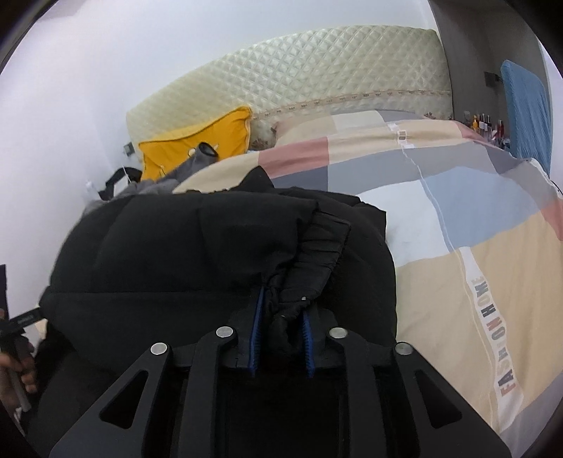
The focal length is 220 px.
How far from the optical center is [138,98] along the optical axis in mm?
908

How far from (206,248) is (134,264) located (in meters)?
0.060

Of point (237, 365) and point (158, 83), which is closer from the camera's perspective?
point (237, 365)

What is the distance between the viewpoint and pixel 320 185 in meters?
0.423

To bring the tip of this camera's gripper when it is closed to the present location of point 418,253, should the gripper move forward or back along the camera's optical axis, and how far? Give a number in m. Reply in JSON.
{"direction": "forward", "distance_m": 0.102}

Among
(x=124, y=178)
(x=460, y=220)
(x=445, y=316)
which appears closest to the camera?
(x=445, y=316)

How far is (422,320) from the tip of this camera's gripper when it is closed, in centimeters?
15.3

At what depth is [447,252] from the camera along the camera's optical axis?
216mm

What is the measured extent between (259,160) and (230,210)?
1.494 ft

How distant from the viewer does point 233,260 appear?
11.7cm

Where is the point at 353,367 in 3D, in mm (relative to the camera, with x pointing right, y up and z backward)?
(24, -43, -58)

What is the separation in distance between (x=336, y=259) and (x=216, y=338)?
0.230 feet

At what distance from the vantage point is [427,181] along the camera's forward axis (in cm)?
30.8

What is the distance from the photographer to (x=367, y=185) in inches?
14.26

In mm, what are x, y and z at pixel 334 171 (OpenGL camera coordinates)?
(119, 140, -445)

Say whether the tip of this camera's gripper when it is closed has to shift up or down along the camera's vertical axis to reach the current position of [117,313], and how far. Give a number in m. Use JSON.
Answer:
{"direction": "down", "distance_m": 0.019}

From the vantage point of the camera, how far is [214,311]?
0.371ft

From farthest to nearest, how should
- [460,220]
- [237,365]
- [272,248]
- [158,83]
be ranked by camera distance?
[158,83], [460,220], [272,248], [237,365]

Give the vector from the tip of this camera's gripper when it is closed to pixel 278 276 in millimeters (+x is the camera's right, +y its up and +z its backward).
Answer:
(-1, 16, 22)

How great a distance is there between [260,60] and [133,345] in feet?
3.390

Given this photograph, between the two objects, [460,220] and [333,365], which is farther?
[460,220]

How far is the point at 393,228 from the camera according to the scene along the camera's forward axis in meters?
0.272

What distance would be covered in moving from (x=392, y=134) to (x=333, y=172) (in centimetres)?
24.4

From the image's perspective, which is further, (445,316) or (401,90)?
(401,90)

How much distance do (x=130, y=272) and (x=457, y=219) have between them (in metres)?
0.391

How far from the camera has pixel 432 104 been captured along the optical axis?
0.662 metres

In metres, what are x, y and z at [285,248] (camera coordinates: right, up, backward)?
(0.003, -0.007, -0.113)
